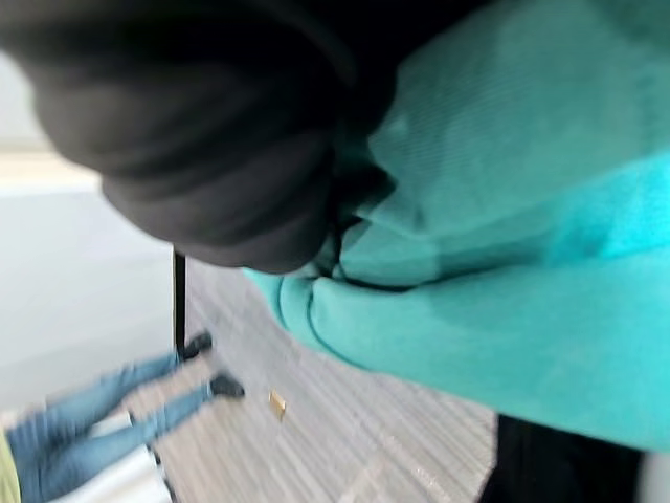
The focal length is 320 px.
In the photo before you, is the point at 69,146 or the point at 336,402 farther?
the point at 336,402

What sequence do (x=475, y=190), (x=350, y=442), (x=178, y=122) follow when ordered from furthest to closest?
(x=350, y=442)
(x=475, y=190)
(x=178, y=122)

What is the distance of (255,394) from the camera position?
4.267ft

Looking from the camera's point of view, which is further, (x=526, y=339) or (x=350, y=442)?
(x=350, y=442)

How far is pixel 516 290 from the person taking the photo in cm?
7.1

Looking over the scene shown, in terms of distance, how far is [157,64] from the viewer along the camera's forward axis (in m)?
0.050

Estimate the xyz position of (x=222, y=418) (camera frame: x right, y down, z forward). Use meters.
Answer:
(-0.477, 0.709, 1.450)

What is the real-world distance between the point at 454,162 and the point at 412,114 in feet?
0.052

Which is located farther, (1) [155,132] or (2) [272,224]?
(2) [272,224]

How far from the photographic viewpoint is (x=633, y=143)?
6.1cm

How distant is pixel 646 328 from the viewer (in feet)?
0.213

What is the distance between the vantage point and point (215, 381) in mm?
1357

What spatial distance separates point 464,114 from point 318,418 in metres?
1.164

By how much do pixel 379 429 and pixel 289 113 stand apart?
1032 millimetres

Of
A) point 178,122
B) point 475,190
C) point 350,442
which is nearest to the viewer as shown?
point 178,122

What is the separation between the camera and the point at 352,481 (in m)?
0.999

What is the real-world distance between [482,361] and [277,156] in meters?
0.065

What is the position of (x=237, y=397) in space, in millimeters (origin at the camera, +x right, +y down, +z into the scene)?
(-385, 575, 1360)

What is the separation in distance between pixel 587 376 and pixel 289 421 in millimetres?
1255

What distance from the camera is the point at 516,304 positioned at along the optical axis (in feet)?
0.230

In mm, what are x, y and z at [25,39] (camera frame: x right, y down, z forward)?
(-44, -32, 44)

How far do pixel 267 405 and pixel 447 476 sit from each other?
702mm

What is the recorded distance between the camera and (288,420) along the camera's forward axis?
1.182 meters
